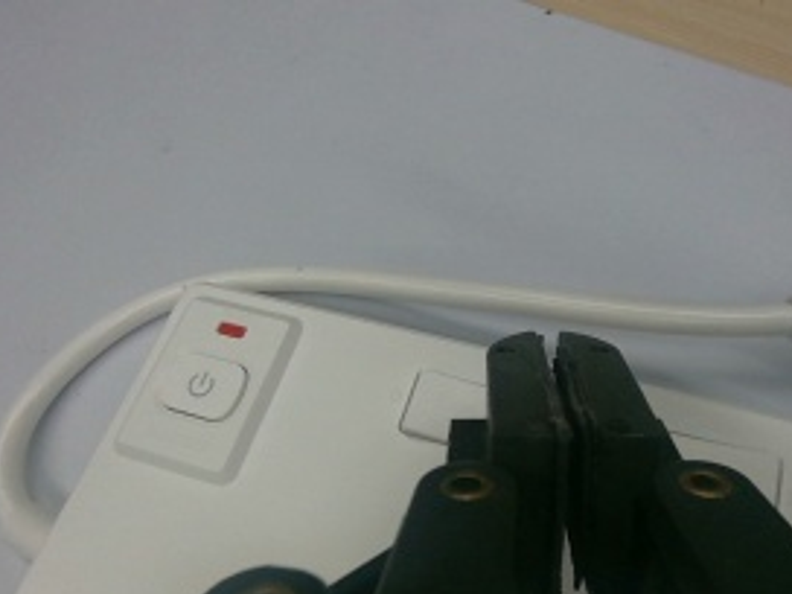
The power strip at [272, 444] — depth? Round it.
around 13 cm

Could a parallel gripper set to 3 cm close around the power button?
yep

